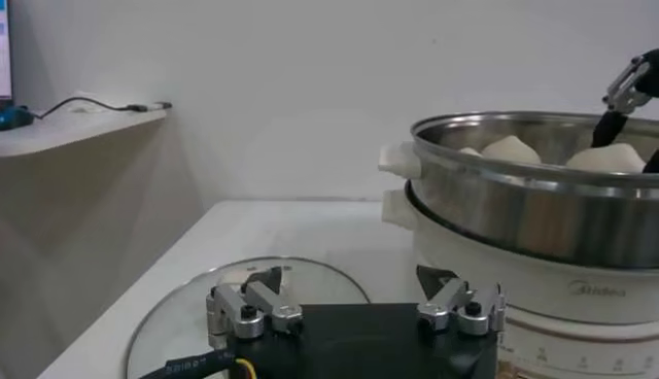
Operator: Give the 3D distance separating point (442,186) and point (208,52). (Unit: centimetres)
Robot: 57.8
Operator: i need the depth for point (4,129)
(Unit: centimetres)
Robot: 51.2
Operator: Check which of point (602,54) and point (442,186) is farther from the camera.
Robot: point (602,54)
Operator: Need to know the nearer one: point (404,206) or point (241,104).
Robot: point (404,206)
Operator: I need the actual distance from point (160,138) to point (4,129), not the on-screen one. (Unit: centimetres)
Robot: 26.8
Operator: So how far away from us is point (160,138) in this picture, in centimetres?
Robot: 75.3
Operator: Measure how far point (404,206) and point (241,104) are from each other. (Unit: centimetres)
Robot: 46.7
